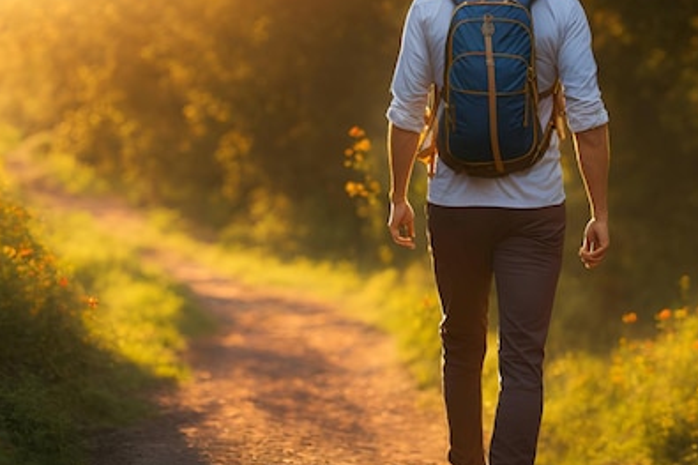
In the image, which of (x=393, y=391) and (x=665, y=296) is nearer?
(x=393, y=391)

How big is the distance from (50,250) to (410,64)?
163 inches

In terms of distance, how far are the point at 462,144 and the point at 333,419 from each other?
3.68 meters

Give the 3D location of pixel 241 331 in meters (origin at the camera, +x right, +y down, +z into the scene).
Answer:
(-0.97, 0.89, 11.79)

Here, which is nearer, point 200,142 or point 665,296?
point 665,296

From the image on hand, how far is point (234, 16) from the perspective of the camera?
1703 centimetres

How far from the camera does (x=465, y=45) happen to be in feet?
14.5

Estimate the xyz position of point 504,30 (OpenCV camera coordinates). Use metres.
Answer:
(0.53, -0.68, 4.39)

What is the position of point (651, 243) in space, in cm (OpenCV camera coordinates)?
(331, 12, 1432)

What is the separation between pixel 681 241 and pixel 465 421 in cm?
1010

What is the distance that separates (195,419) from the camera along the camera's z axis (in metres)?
6.91

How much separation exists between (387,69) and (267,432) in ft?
28.1

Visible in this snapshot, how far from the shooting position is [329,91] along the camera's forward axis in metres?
18.0

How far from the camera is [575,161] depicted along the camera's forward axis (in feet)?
36.4

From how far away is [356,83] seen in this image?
17.2 meters

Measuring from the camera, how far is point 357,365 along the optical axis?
397 inches

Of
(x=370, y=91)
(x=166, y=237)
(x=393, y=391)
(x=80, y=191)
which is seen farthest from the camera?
(x=80, y=191)

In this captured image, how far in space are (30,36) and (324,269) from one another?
28.5ft

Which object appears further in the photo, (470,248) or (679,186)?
(679,186)

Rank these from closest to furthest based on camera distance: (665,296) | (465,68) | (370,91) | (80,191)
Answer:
(465,68), (665,296), (370,91), (80,191)

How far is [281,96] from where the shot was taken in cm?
1884

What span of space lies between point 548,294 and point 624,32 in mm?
6816

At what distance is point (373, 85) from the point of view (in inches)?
625
